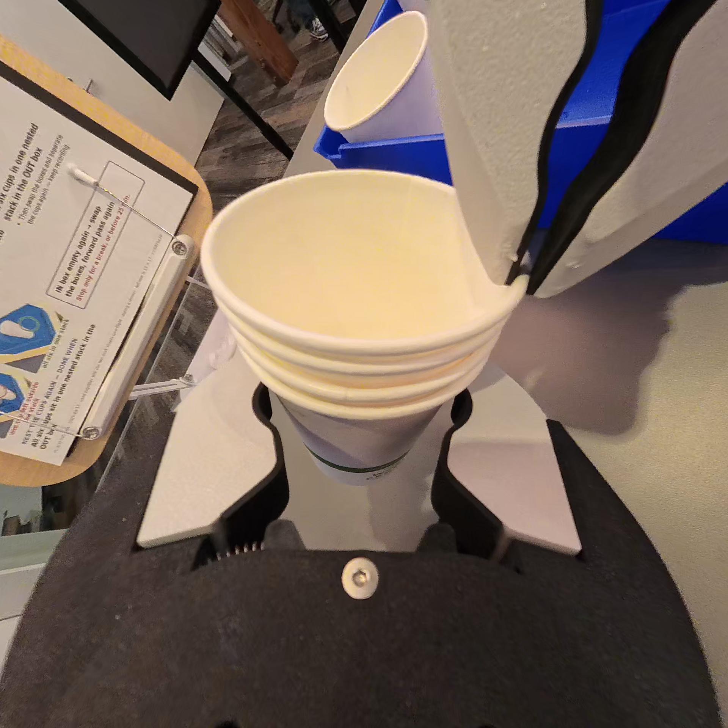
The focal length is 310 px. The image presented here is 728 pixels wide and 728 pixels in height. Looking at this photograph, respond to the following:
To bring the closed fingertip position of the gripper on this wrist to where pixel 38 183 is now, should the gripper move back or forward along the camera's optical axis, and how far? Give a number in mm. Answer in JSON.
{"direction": "forward", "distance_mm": 98}

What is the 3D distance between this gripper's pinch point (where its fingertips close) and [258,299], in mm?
55

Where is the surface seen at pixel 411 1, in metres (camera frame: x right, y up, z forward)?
(0.036, 0.277, 0.233)

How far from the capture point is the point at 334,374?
68 millimetres

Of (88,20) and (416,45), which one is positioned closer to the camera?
(416,45)

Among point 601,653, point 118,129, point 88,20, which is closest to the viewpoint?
point 601,653

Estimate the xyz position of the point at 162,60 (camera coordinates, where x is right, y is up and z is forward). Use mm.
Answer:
(-453, 682, 686)

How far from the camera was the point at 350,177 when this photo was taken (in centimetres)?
11.0

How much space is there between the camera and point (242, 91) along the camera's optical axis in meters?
2.960

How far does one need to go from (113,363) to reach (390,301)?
11.74 inches

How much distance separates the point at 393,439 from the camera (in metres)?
0.102

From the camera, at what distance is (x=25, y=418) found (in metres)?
0.271

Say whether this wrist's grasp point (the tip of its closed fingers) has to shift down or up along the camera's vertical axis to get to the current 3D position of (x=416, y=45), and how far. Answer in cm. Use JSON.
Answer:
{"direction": "up", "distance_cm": 22.6}

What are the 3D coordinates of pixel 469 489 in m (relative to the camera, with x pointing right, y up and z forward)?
(0.024, -0.028, 0.068)

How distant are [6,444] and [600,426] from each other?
467mm

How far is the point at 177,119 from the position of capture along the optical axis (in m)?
3.020

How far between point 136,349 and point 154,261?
0.083m

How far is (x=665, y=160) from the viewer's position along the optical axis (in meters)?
0.050

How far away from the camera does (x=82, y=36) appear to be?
244.2 cm

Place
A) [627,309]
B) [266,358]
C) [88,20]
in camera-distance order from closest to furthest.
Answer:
[266,358]
[627,309]
[88,20]

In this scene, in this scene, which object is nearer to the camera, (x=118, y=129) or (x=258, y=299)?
(x=258, y=299)

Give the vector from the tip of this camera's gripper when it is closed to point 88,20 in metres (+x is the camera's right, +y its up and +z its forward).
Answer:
(-0.542, 0.668, 0.456)

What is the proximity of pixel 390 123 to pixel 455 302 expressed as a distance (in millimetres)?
188

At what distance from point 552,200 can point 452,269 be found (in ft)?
0.434

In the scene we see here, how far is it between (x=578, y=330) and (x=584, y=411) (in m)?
0.054

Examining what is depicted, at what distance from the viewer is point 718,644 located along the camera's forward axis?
13.9 cm

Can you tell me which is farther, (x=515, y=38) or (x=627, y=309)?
(x=627, y=309)
